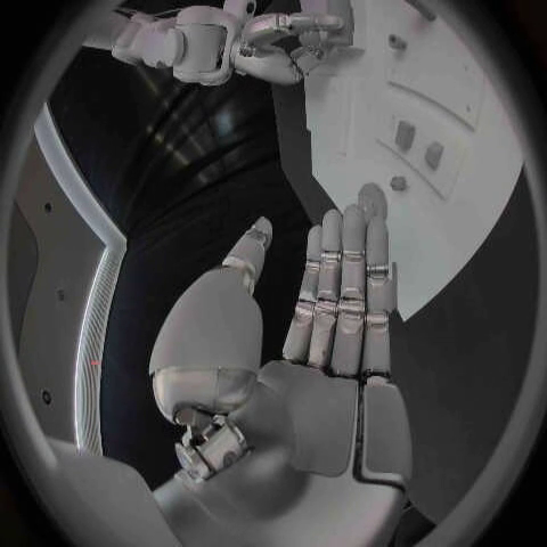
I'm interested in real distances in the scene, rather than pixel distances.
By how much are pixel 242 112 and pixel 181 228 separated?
899mm

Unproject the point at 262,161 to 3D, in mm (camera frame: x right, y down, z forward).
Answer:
(-120, -818, 1247)

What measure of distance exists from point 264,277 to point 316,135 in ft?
1.977

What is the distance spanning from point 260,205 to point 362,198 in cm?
93.0

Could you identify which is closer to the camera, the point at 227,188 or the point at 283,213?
the point at 283,213

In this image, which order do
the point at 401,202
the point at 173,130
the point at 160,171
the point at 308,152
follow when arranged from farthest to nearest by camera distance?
the point at 160,171 → the point at 173,130 → the point at 308,152 → the point at 401,202

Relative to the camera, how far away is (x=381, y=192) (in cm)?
18.1

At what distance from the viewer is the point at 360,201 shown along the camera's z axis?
0.215 m

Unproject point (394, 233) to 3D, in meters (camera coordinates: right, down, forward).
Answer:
(0.172, -0.049, 0.182)

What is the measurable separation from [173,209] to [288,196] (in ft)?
3.844

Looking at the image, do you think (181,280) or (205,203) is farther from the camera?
(205,203)

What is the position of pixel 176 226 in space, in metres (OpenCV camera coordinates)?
(-0.896, -0.350, 1.193)

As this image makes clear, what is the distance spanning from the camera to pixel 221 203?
116.6cm

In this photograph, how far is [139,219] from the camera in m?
1.263

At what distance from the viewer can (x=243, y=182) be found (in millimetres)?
1220

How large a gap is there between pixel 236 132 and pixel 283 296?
3.564 ft

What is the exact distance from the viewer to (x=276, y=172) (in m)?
1.197

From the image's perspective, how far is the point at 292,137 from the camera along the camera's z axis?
43.1 centimetres

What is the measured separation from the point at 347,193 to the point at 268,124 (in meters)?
1.142

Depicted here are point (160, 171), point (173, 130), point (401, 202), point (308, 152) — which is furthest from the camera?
point (160, 171)

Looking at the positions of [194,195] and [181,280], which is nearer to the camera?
[181,280]

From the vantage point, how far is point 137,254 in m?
1.197

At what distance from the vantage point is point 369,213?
0.202 m
